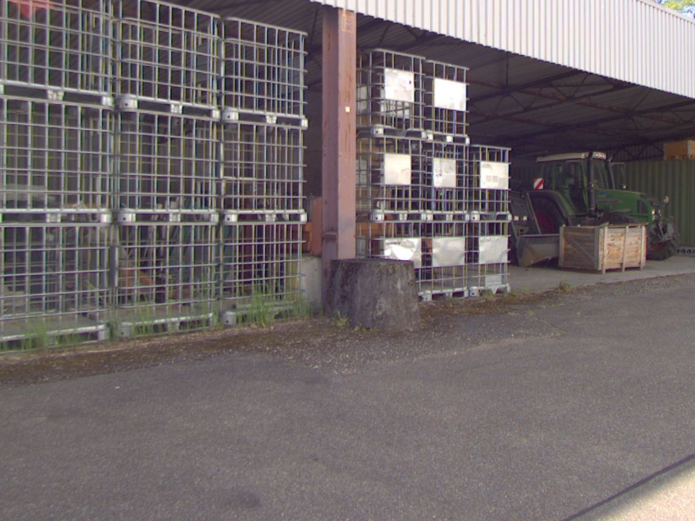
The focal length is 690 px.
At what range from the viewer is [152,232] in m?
8.79

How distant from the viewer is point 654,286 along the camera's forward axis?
12.7 meters

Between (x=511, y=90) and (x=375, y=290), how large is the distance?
14144mm

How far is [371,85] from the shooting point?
30.6ft

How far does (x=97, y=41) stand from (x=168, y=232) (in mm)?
2720

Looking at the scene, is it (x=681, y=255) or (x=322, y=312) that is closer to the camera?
(x=322, y=312)

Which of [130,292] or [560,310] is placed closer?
[130,292]

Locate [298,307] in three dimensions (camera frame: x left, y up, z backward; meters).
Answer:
(0.61, -0.56, -8.61)

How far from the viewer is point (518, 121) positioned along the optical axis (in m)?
27.1

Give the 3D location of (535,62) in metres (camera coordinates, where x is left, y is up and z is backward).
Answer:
(-5.14, 5.22, -18.53)

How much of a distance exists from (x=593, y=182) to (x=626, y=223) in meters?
3.29

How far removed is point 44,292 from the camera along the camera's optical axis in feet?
24.5

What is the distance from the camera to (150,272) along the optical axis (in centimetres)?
835

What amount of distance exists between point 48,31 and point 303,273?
13.0ft

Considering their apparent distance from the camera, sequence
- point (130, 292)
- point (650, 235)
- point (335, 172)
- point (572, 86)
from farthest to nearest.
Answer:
point (572, 86)
point (650, 235)
point (335, 172)
point (130, 292)

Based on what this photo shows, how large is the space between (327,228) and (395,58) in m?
2.48

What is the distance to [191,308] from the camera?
790 centimetres

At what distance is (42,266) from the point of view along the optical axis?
21.6 feet

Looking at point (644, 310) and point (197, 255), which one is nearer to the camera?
point (197, 255)

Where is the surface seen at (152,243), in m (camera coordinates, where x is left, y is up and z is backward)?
(2.52, 0.22, -8.80)

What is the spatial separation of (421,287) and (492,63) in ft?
33.6

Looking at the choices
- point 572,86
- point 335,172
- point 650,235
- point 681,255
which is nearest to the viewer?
point 335,172

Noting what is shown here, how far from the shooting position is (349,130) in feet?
29.1
